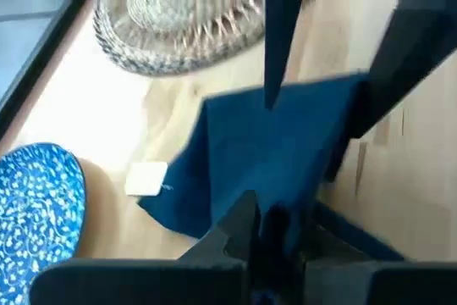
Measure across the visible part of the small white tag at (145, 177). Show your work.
Physical span ≈ 3.8 cm
Edge pixels: (145, 162), (145, 196)
Span in the image = 196 - 162 = 34 px
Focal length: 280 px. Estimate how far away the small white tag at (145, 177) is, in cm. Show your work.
Depth = focal length × physical span / span in the image = 280 × 3.8 / 34 = 31.3 cm
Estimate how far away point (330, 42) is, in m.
0.289
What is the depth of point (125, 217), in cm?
27.9
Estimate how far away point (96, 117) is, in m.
0.355
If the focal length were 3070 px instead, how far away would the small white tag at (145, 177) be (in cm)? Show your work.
Depth = focal length × physical span / span in the image = 3070 × 3.8 / 34 = 343.1 cm
